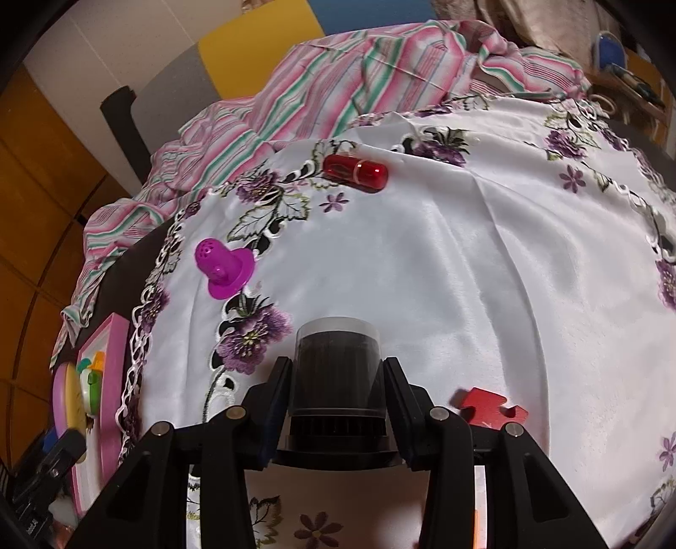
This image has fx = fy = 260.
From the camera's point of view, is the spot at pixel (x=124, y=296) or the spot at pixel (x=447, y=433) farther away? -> spot at pixel (x=124, y=296)
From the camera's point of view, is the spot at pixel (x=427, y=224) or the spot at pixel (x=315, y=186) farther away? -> spot at pixel (x=315, y=186)
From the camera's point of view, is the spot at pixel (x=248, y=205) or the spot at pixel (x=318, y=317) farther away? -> spot at pixel (x=248, y=205)
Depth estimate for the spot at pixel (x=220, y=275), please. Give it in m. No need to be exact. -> 0.21
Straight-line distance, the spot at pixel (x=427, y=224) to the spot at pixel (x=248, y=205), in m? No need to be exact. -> 0.20
